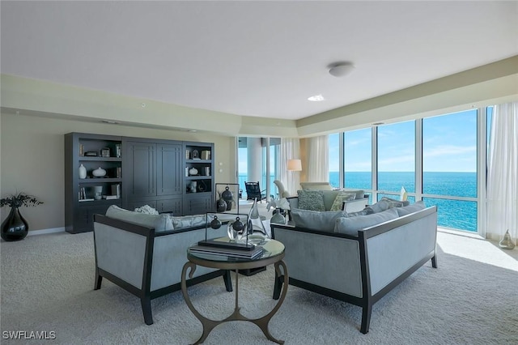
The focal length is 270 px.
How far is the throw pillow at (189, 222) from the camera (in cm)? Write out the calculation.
Edge pixels: (172, 223), (206, 220)
Physical size ≈ 32.7 cm
Apparent size = √((206 - 172)² + (223 - 220)²) = 34 px
Depth = focal length × physical size / apparent size = 270 × 32.7 / 34 = 259.7 cm
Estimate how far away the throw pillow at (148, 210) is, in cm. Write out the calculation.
Edge pixels: (134, 209), (159, 213)
Physical size ≈ 28.6 cm
Apparent size = √((159 - 134)² + (213 - 209)²) = 25 px
Depth = focal length × physical size / apparent size = 270 × 28.6 / 25 = 308.9 cm
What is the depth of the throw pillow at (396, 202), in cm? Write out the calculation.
Edge pixels: (380, 200), (408, 204)
Physical size ≈ 35.9 cm
Apparent size = √((408 - 380)² + (204 - 200)²) = 28 px
Depth = focal length × physical size / apparent size = 270 × 35.9 / 28 = 346.2 cm
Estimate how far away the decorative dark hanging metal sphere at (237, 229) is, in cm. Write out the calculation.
Edge pixels: (237, 216), (237, 240)
Physical size ≈ 19.7 cm
Apparent size = 240 - 216 = 24 px
Depth = focal length × physical size / apparent size = 270 × 19.7 / 24 = 221.6 cm
